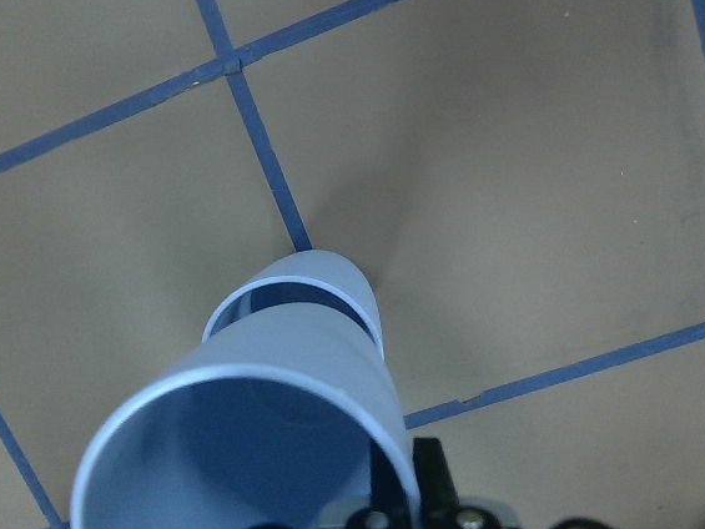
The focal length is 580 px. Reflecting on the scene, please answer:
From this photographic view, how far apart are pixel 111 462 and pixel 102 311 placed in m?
0.23

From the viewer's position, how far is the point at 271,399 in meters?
0.23

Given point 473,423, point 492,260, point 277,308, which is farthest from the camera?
point 473,423

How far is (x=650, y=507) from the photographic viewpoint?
363 millimetres

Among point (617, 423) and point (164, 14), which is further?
point (617, 423)

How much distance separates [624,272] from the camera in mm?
328

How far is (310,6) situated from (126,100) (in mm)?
115

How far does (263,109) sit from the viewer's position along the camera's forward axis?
323mm

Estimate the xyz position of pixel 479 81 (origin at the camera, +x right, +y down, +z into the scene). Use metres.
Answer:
(0.068, -0.098, 0.309)

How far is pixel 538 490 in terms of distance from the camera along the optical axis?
36.7 cm

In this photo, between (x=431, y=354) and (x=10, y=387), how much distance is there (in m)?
0.27

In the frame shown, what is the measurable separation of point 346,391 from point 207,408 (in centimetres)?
9.3

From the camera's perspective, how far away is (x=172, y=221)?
34.4 centimetres

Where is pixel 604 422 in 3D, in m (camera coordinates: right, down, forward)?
(0.154, 0.096, 0.351)

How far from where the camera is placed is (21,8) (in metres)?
0.32

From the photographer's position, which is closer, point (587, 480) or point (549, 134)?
point (549, 134)

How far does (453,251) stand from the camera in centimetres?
33.3

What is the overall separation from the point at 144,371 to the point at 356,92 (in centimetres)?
21.7

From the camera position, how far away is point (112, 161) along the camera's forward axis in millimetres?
338

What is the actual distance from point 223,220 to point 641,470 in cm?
29.9

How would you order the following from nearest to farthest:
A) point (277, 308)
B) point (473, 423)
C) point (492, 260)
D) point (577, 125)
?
point (277, 308), point (577, 125), point (492, 260), point (473, 423)

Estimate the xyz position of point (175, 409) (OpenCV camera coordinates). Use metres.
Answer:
(-0.057, 0.047, 0.189)

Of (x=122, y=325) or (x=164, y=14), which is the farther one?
(x=122, y=325)
